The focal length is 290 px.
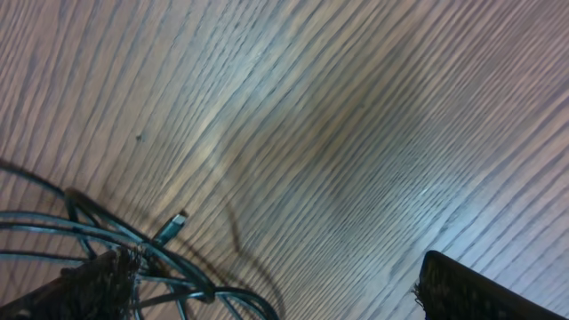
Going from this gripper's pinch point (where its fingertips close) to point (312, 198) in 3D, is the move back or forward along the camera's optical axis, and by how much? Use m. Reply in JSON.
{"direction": "forward", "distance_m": 0.101}

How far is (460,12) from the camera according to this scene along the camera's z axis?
0.163 meters

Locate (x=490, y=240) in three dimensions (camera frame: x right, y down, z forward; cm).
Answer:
(14.1, 5.5, 19.3)

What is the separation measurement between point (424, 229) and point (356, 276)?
58 millimetres

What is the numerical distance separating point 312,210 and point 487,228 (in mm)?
117

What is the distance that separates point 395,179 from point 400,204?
0.061ft

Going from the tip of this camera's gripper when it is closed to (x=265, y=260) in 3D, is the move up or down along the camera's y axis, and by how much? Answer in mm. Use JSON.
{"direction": "down", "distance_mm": 39}

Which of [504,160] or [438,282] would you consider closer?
[438,282]

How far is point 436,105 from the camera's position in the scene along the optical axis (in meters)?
0.176

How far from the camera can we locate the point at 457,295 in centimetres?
7.6

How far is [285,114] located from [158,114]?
84 millimetres

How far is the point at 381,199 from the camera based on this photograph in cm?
19.3

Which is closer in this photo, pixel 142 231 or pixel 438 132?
pixel 438 132

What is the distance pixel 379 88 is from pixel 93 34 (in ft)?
0.601

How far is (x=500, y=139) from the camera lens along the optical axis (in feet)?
0.583

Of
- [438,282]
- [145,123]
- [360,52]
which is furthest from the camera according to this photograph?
[145,123]

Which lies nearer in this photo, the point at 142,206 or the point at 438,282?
the point at 438,282

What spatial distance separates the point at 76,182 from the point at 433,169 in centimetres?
24.8

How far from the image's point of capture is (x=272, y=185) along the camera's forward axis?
0.196 m

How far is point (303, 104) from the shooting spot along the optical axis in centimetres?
18.2

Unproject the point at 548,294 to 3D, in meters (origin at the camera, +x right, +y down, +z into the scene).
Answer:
(0.184, 0.094, 0.199)

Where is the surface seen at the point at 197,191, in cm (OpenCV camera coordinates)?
(-5.9, 2.3, 20.2)

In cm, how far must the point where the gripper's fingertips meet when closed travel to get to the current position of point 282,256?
11.9

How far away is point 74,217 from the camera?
0.702 ft

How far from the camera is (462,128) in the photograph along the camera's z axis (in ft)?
0.584

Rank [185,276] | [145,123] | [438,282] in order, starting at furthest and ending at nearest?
[185,276] > [145,123] > [438,282]

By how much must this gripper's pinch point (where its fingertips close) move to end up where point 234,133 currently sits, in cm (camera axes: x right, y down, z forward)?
(-3.1, -5.1, 9.5)
